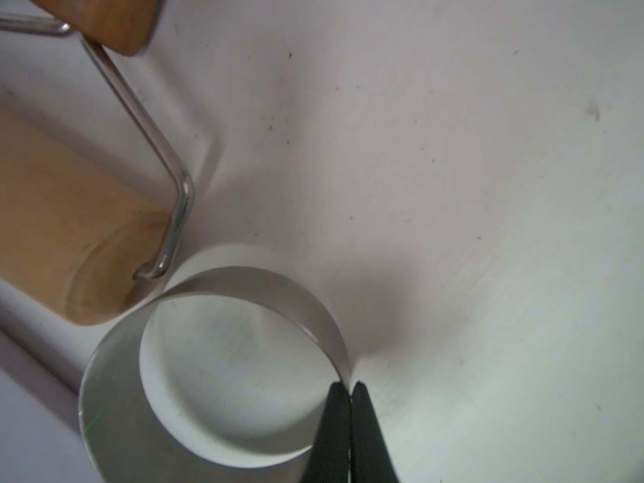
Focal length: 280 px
Input: Is the surface at 51,367 at a shallower depth than the surface at 498,203? Yes or no?
Output: No
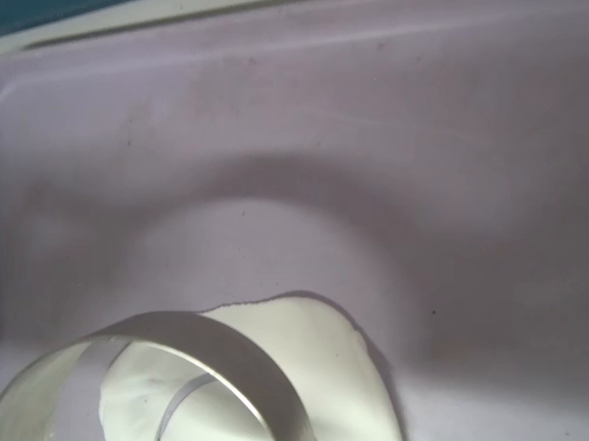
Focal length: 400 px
Input: Is the surface at 148,9 at a shallower depth than the surface at 390,162? Yes or no?
Output: No
